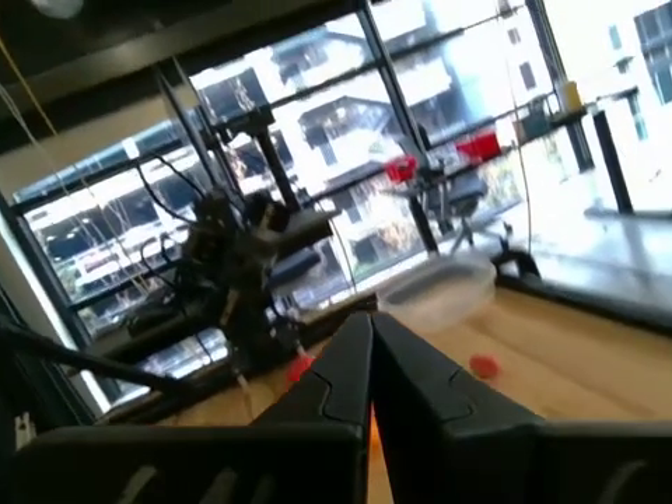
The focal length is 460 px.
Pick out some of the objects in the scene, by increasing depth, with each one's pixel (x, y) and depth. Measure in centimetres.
red round object: [486, 367], 48.5 cm
clear plastic container: [437, 294], 76.3 cm
red box: [483, 147], 268.0 cm
red box: [402, 170], 301.0 cm
black metal stand: [416, 209], 304.1 cm

